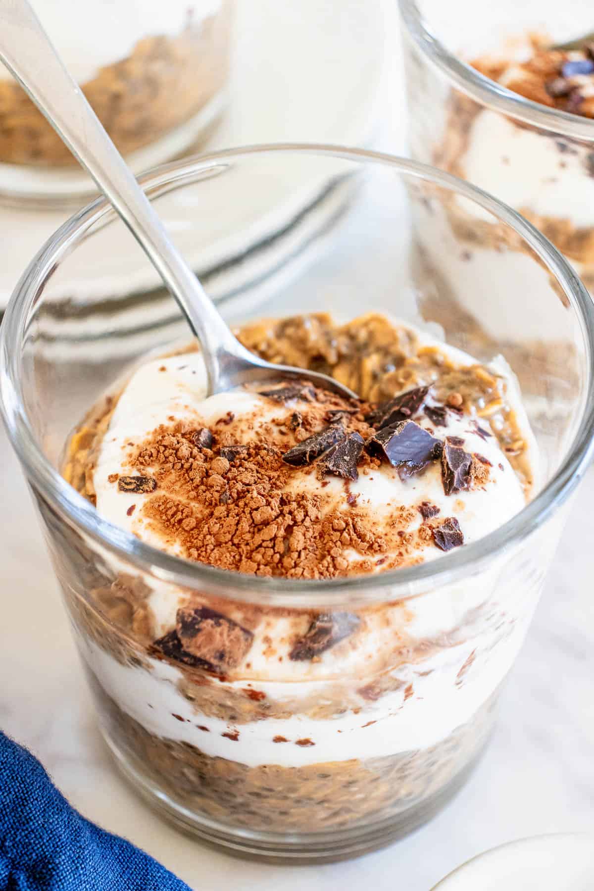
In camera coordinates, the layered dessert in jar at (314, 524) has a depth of 9.3 in.
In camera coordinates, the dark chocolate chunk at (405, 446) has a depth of 9.7 in.
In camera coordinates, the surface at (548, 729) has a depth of 11.5 in.
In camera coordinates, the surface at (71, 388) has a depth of 10.9 in.
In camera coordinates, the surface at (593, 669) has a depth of 11.9 in.
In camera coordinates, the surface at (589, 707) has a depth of 11.7 in.
